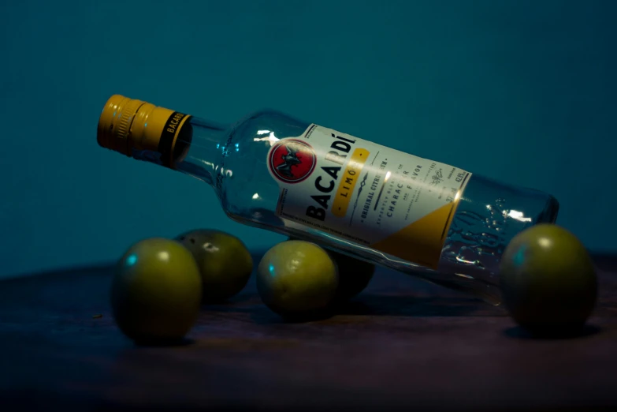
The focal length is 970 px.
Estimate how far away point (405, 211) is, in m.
0.629
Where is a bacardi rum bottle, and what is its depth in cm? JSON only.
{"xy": [340, 189], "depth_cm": 63.4}
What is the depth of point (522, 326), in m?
0.551
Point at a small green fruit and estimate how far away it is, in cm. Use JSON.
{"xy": [548, 280], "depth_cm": 53.2}
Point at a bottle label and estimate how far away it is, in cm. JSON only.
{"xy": [366, 193], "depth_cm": 63.1}
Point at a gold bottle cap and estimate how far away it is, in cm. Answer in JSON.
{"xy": [138, 126], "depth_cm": 65.4}
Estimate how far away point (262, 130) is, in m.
0.683
